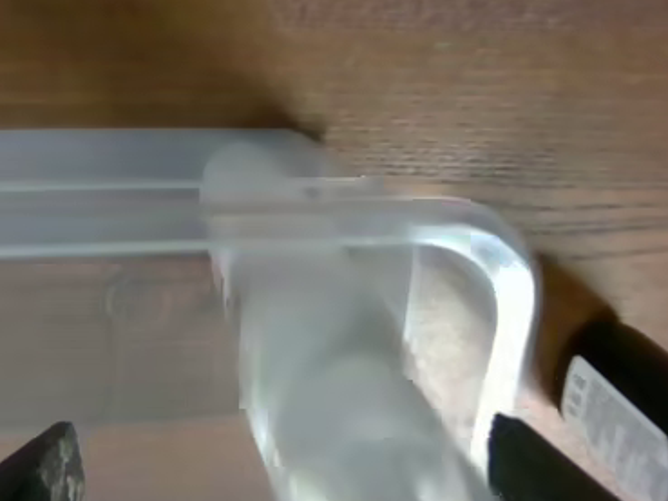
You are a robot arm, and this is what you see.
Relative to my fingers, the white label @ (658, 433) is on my right.
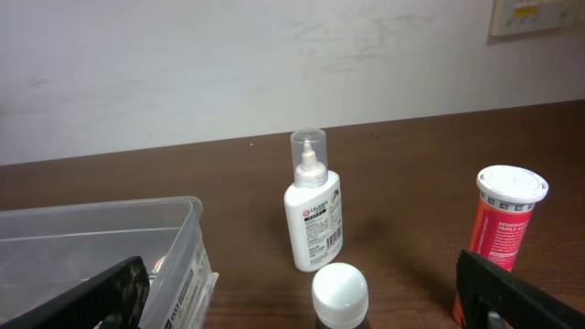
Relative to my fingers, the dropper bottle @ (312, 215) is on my right.
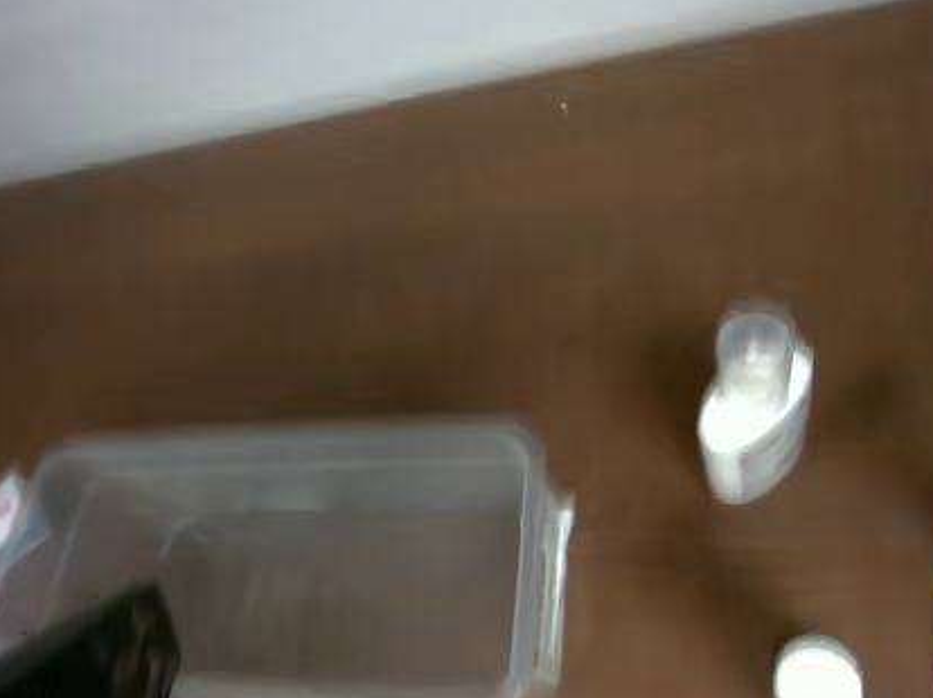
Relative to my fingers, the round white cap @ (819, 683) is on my right.
